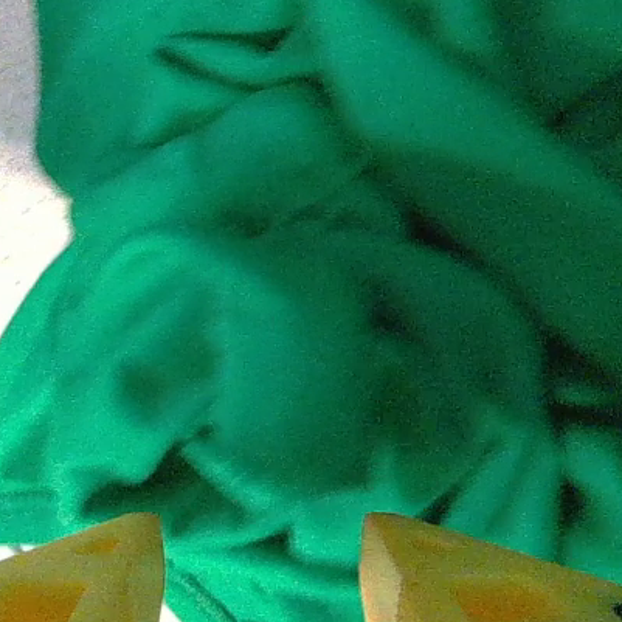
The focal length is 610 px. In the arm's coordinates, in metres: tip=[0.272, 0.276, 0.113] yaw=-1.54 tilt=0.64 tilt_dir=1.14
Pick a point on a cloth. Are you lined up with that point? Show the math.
Cloth: pixel (407, 258)
Where the gripper would land if lowered vertically: (311, 503)
Offset right in the image: about 0.007 m
Offset up in the image: about 0.041 m
Image right, in the arm's axes = (cos(yaw), sin(yaw)) = (cos(-1.54), sin(-1.54)) = (0.031, -1.000)
Image up, in the arm's axes = (-sin(yaw), cos(yaw)) = (1.000, 0.031)
Move = offset right * image right + offset up * image up = 0.007 * (0.031, -1.000) + 0.041 * (1.000, 0.031) = (0.041, -0.006) m
Goal = tip + move = (0.272, 0.276) + (0.041, -0.006) = (0.313, 0.270) m
Distance to move = sqrt(0.041^2 + (-0.006)^2) = 0.041 m
Lined up (within 0.02 m)? 0.041 >= 0.02, so no
